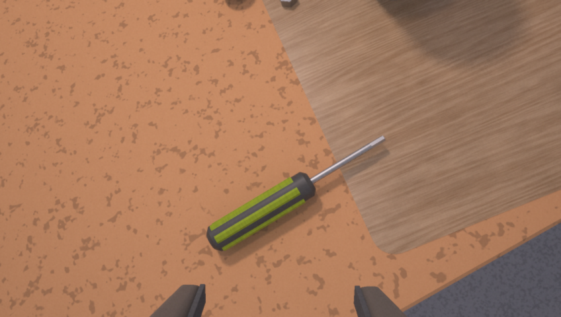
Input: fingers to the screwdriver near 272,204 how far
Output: about 11.4 cm
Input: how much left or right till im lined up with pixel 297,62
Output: 1.2 cm right
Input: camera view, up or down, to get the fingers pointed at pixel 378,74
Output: up
